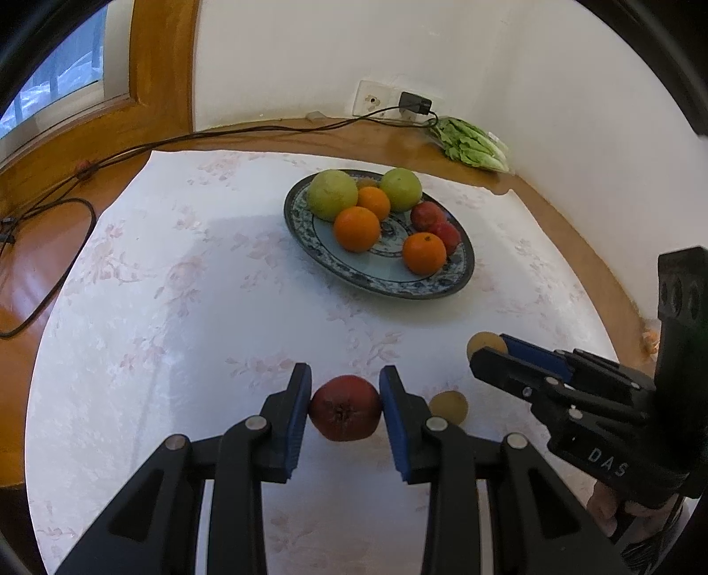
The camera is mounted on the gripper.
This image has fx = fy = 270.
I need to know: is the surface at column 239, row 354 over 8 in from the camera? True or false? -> false
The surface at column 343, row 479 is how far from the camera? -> 4.7 in
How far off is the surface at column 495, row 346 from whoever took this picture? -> 5.5 in
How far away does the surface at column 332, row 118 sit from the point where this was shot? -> 18.1 in
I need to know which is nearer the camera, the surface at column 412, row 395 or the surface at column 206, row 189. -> the surface at column 412, row 395
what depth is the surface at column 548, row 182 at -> 20.3 in
